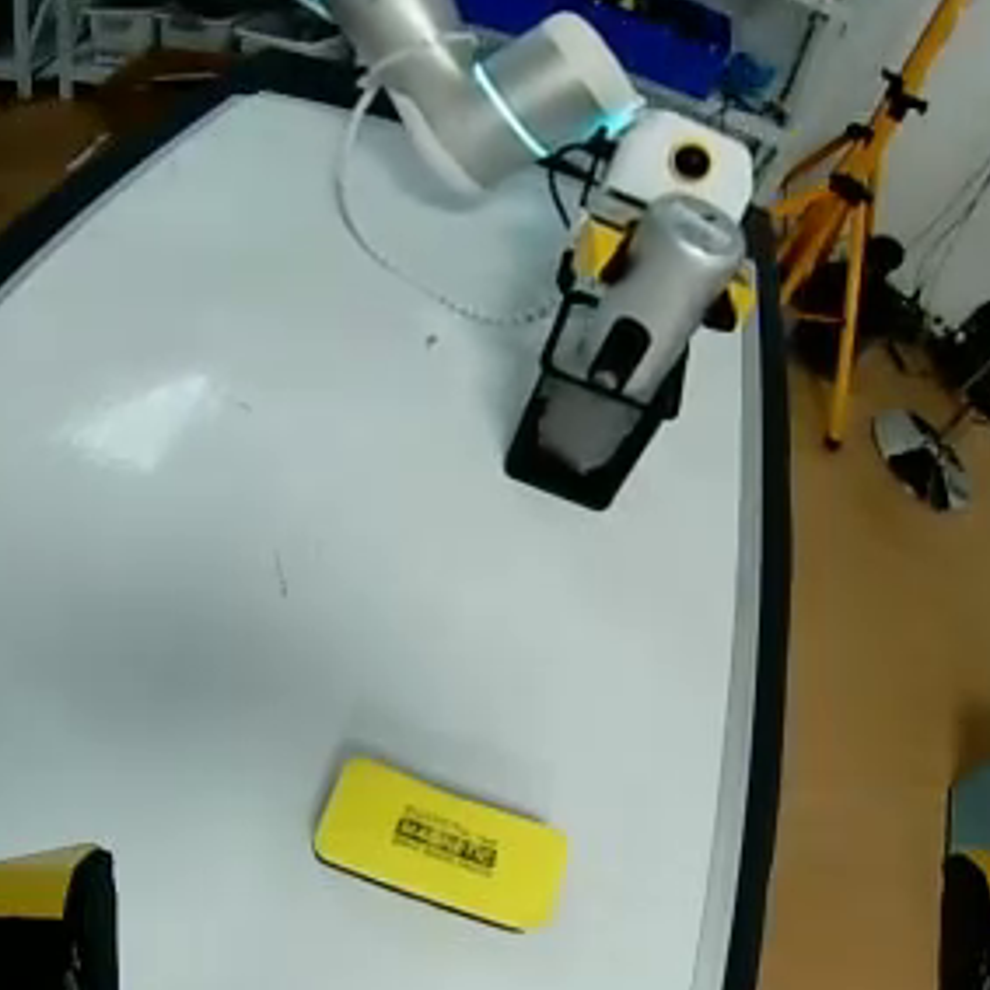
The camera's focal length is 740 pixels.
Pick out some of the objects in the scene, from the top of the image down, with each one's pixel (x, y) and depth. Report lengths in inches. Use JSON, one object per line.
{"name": "white storage bin", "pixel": [113, 29], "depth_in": 68.3}
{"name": "white storage bin", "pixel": [180, 29], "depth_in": 67.2}
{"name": "yellow whiteboard eraser", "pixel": [383, 823], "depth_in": 11.9}

